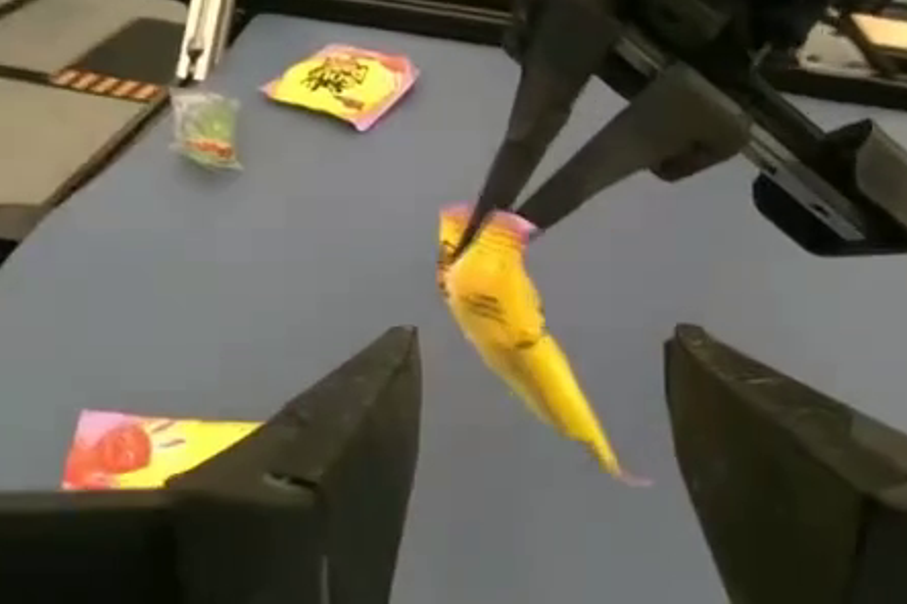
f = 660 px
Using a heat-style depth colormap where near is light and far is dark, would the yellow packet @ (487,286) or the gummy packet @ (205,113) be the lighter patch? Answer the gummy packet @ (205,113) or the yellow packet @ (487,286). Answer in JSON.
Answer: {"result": "the yellow packet"}
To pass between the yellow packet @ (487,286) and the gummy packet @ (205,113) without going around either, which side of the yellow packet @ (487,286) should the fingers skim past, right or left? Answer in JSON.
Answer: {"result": "left"}
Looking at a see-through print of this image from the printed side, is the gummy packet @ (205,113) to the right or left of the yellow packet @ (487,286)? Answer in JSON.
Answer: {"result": "left"}
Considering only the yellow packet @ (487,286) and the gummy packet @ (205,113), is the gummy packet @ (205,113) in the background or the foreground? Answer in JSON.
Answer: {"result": "the background"}
